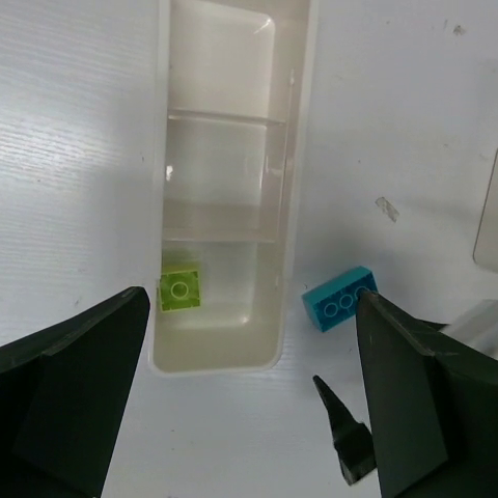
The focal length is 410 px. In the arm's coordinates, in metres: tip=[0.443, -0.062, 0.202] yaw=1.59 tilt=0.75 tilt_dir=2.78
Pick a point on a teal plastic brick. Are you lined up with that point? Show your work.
Teal plastic brick: at (329, 303)
Going straight down, the gripper lands at: (183, 234)
Gap right in the picture ≈ 0.127 m
Gap up in the picture ≈ -0.067 m
Picture right, in the arm's axes = (cos(yaw), sin(yaw)) = (cos(1.59), sin(1.59)) = (-0.019, 1.000)
Picture up, in the arm's axes = (-sin(yaw), cos(yaw)) = (-1.000, -0.019)
Move = gap right × picture right + gap up × picture up = 0.127 × (-0.019, 1.000) + (-0.067) × (-1.000, -0.019) = (0.065, 0.128) m
Goal = tip + move = (0.443, -0.062) + (0.065, 0.128) = (0.508, 0.066) m
Distance to move = √(0.065² + 0.128²) = 0.144 m
Lined up (within 0.02 m)? 0.144 ≥ 0.02, so no
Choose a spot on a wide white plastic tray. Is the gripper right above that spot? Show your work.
Wide white plastic tray: at (237, 61)
Going straight down, the gripper lands at: (183, 234)
Gap right in the picture ≈ 0.046 m
Gap up in the picture ≈ 0.126 m
Picture right, in the arm's axes = (cos(yaw), sin(yaw)) = (cos(1.59), sin(1.59)) = (-0.019, 1.000)
Picture up, in the arm's axes = (-sin(yaw), cos(yaw)) = (-1.000, -0.019)
Move = gap right × picture right + gap up × picture up = 0.046 × (-0.019, 1.000) + 0.126 × (-1.000, -0.019) = (-0.127, 0.044) m
Goal = tip + move = (0.443, -0.062) + (-0.127, 0.044) = (0.316, -0.018) m
Distance to move = √((-0.127)² + 0.044²) = 0.134 m
Lined up (within 0.02 m)? 0.134 ≥ 0.02, so no
